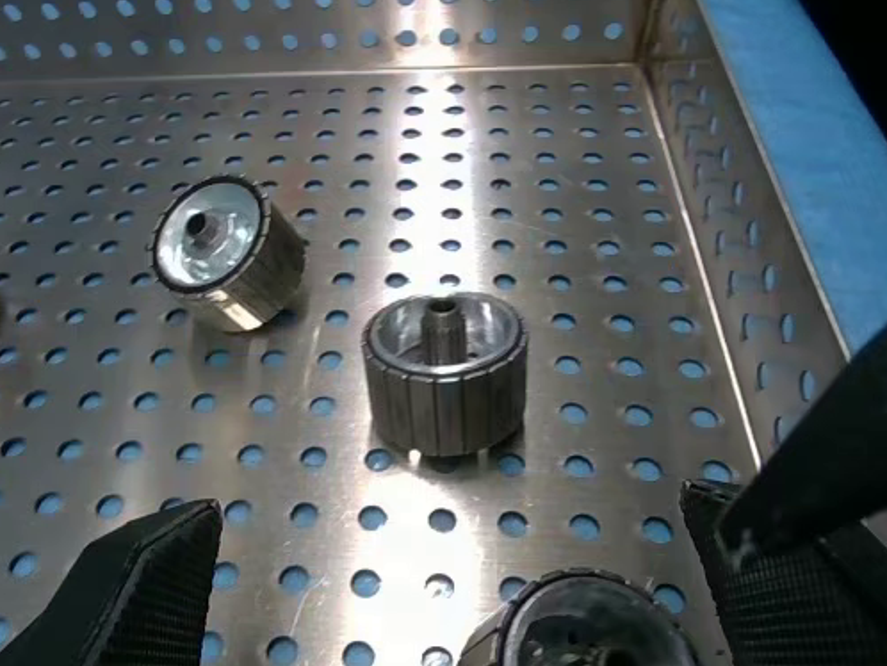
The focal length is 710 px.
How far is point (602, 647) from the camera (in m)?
0.11
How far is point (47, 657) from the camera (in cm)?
6.5
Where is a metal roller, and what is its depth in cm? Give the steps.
Pixel: (444, 358)
Opposite edges: (367, 374), (524, 374)
Apparent size = 524 - 367 = 157 px
Physical size ≈ 3.4 cm
Distance = focal length * physical size / apparent size = 710 * 3.4 / 157 = 15.4 cm
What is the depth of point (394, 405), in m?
0.15
